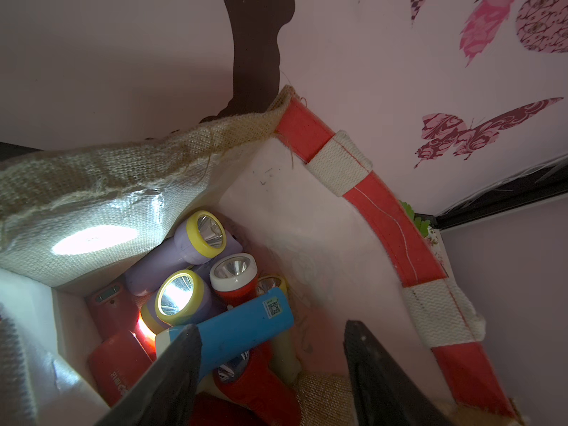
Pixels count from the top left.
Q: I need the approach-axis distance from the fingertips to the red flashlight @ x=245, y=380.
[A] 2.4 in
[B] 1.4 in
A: A
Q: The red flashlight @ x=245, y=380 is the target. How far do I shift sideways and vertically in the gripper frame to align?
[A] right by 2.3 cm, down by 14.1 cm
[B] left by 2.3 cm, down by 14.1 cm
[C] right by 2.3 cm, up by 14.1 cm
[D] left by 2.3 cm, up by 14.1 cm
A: B
